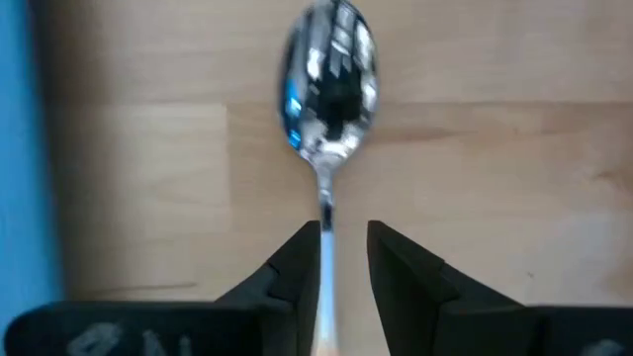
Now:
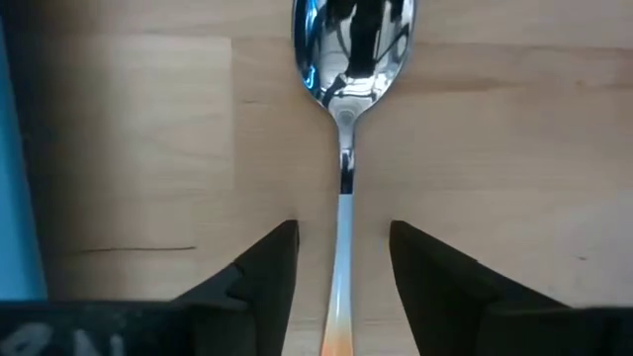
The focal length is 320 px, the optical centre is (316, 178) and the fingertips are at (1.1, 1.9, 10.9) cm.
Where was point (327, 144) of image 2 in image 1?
[309, 190]
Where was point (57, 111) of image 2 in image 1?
[76, 170]
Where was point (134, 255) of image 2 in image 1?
[141, 293]
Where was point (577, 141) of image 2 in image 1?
[518, 178]
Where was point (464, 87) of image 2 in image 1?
[422, 137]
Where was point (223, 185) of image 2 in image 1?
[220, 227]
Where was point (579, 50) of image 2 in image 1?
[513, 105]
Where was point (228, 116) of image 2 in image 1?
[225, 168]
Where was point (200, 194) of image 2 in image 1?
[200, 236]
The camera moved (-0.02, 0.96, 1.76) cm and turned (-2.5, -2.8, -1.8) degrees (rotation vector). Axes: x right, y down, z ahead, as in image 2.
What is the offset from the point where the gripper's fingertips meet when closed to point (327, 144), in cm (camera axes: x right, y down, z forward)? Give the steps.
Match in image 1: (309, 190)
Lens distortion: small
With the camera's turn undone = (309, 190) rotated by (2.5, 2.8, 1.8) degrees = (324, 176)
Disparity in y = 176 - 144 = 32 px
Pixels from centre = 176 - 178 = -2 px
Depth = (focal length * move down - pixels from centre * move ahead) / disparity = (320 * 0.96 - (-2) * 1.76) / 32 = (307.2 - (-3.52)) / 32 = 310.72 / 32 = 9.7 cm
Right of the camera = (x - centre x) * depth / focal length = (327 - 316) * 9.7 / 320 = 0.3 cm
Down from the camera = (y - centre y) * depth / focal length = (144 - 178) * 9.7 / 320 = -1.0 cm
Offset = (right, down, depth) - fingertips = (0.3, -1.0, 9.7) - (1.1, 1.9, 10.9) = (-0.8, -2.9, -1.2) cm
Between the fingers? no
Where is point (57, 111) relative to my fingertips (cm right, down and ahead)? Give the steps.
Match in image 1: (76, 170)
Lens distortion: small
With the camera's turn undone = (76, 170) rotated by (2.5, 2.8, 1.8) degrees = (100, 149)
Disparity in x = 100 - 57 = 43 px
Pixels from centre = 100 - 316 = -216 px
Depth = (focal length * move right - pixels from centre * move ahead) / disparity = (320 * (-0.02) - (-216) * 1.76) / 43 = (-6.4 - (-380.16)) / 43 = 373.76 / 43 = 8.7 cm
Right of the camera = (x - centre x) * depth / focal length = (57 - 316) * 8.7 / 320 = -7.0 cm
Down from the camera = (y - centre y) * depth / focal length = (111 - 178) * 8.7 / 320 = -1.8 cm
Offset = (right, down, depth) - fingertips = (-7.0, -1.8, 8.7) - (1.1, 1.9, 10.9) = (-8.1, -3.7, -2.2) cm
Between the fingers? no
